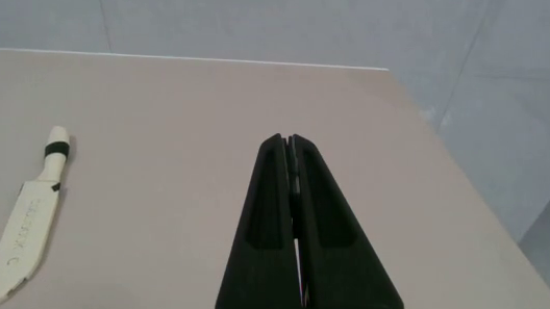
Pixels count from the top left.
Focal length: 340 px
[request] Depth of the knife @ [28, 220] from the viewer?
1) 321mm
2) 160mm
[reply] 1)
[request] what depth is the surface at [475, 43] at
1) 357mm
2) 750mm
[reply] 2)
[request] Which of these two is further from the camera: the surface at [34, 217], the surface at [113, 184]?
1) the surface at [113, 184]
2) the surface at [34, 217]
[reply] 1)
